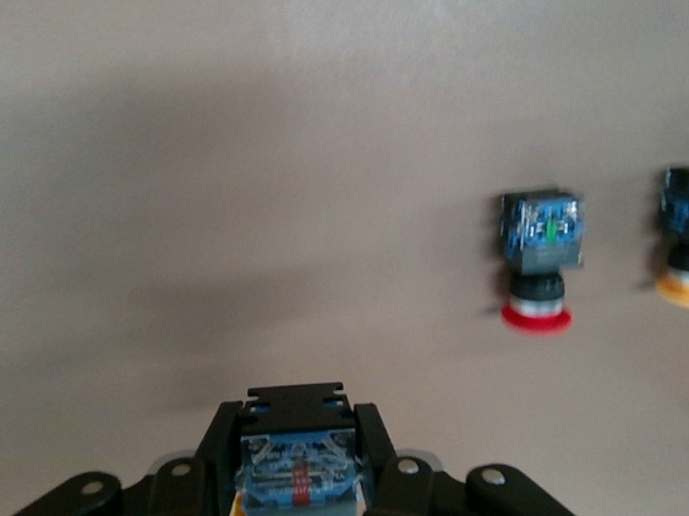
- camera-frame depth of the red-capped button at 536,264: 9.8 in
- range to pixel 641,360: 12.6 in
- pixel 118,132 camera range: 9.0 in
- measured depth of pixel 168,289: 10.3 in
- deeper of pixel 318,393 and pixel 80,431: Pixel 80,431
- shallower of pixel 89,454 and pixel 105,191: Pixel 105,191
